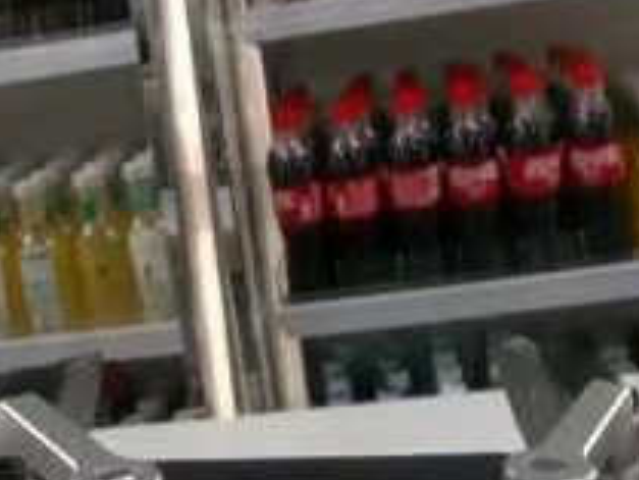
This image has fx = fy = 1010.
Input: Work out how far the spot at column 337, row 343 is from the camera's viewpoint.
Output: 1.41 m
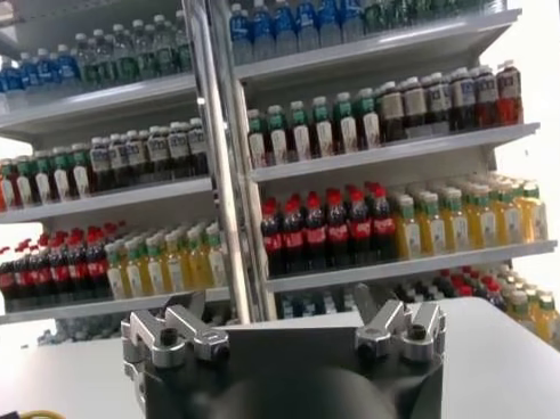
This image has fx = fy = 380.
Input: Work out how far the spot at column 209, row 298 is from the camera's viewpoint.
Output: 1.21 m
